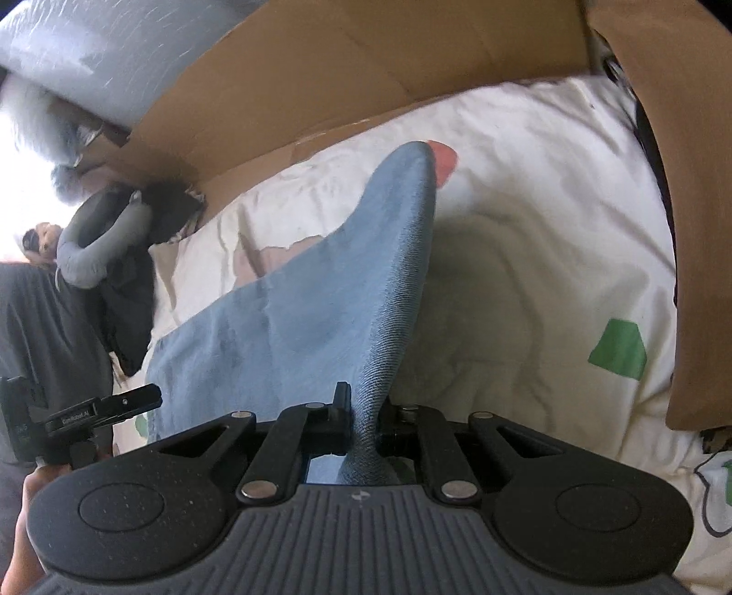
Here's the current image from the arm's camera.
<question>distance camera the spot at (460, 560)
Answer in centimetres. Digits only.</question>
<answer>4.0</answer>
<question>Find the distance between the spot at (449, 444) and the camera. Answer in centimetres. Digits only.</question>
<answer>7.2</answer>
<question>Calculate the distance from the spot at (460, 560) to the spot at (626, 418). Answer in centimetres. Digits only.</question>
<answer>21.4</answer>
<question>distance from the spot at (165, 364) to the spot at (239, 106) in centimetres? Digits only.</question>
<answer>39.3</answer>
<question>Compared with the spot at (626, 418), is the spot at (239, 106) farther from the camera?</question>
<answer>Yes</answer>
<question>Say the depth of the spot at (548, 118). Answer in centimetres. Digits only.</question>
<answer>23.8</answer>
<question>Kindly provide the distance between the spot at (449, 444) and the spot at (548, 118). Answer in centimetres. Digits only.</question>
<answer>31.2</answer>
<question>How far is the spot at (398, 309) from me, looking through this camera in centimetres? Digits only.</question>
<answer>12.1</answer>
